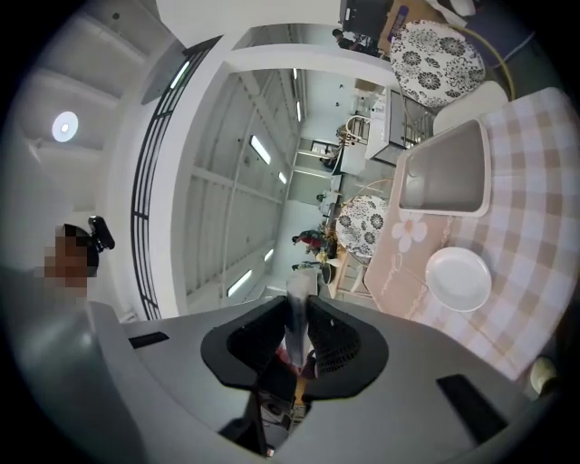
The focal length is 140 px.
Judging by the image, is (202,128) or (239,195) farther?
(239,195)

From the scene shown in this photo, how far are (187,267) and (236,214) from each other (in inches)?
58.35

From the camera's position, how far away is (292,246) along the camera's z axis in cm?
483.8

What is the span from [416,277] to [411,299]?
0.200 feet

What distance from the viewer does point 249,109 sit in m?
2.06

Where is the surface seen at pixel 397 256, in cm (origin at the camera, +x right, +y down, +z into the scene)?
(34.8, 8.6, 39.4)

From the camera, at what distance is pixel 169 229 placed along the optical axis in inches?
43.17

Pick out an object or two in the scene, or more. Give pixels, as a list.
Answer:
- checked tablecloth (535, 227)
- white round plate (459, 278)

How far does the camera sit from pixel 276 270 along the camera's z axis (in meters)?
4.91

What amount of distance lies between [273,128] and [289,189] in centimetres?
213.3

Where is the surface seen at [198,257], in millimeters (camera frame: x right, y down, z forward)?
(-1523, 423, 1904)

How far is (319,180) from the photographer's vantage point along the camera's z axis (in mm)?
4758

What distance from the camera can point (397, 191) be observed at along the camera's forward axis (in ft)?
1.48

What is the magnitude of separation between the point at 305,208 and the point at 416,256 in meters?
4.54

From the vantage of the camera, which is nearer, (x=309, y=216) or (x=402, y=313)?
(x=402, y=313)

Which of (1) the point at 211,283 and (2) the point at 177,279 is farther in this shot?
(1) the point at 211,283

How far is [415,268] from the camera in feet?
0.99

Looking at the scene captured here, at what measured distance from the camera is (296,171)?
4758 millimetres
